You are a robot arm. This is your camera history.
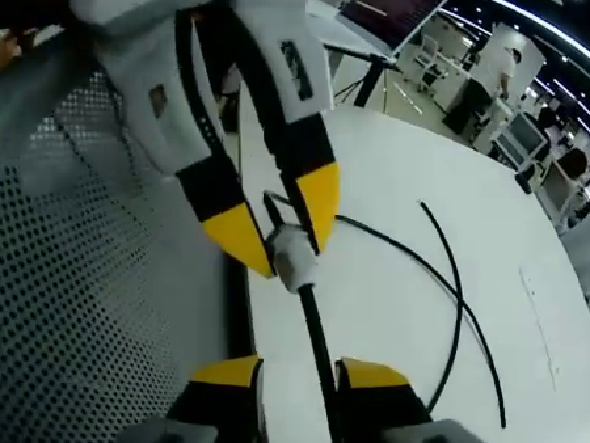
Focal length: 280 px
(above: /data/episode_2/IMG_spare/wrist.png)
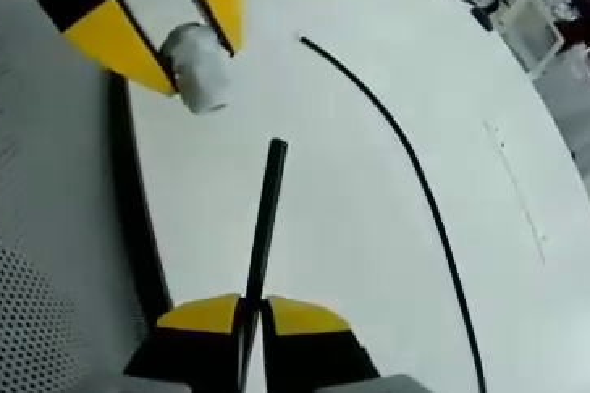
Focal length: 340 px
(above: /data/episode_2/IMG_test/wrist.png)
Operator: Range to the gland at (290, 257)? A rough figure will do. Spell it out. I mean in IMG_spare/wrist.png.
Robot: twelve centimetres
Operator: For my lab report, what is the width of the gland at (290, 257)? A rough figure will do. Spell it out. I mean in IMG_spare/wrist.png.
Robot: two centimetres
